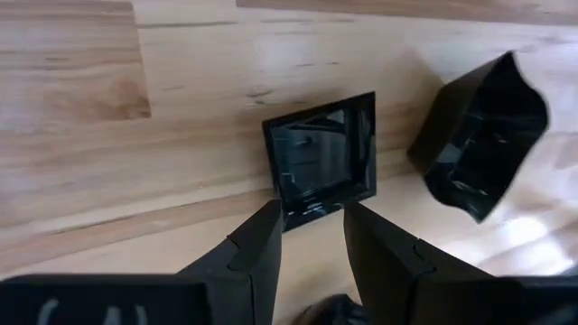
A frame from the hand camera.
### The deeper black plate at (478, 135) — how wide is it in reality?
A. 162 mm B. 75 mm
B

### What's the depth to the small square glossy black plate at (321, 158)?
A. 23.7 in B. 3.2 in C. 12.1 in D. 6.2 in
D

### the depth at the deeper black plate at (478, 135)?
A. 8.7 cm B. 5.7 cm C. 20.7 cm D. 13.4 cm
C

